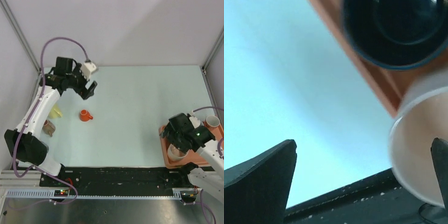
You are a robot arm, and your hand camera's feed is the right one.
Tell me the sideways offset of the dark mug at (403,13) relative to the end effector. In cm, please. Measured left/right from the fingertips, the dark mug at (403,13) sits 3.2cm right.
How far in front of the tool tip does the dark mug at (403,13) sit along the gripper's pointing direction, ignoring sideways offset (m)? In the pointing direction, the distance still to close between the jaws and the dark mug at (403,13) is 0.107m.
